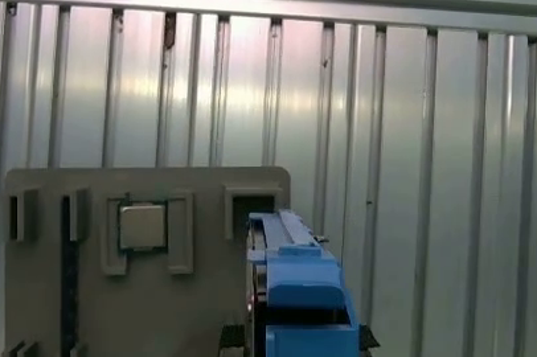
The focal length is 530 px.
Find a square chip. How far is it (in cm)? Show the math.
Location: (143, 226)
Opposite edges: (142, 202), (142, 250)
Size in the image = 250 − 202 = 48 px
Real size ≈ 3.4 cm
Distance = focal length × real size / size in the image = 530 × 3.4 / 48 = 37.5 cm
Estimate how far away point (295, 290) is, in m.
0.119
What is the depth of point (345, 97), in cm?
39.9
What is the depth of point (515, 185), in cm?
40.2
